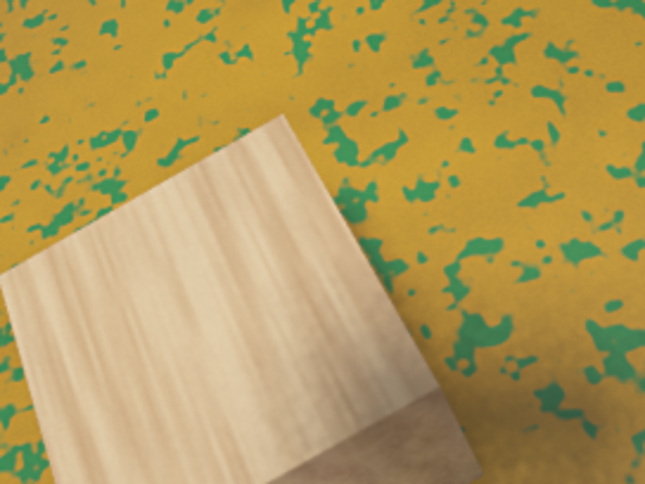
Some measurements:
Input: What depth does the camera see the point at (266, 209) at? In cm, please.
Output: 12.4 cm
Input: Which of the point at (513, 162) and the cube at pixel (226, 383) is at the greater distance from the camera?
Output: The point at (513, 162)
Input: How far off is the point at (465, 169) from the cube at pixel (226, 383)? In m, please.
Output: 0.089 m
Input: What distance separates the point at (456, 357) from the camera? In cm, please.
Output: 16.0 cm
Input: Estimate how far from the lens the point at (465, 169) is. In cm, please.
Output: 18.0 cm
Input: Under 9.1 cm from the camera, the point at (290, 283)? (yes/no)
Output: No
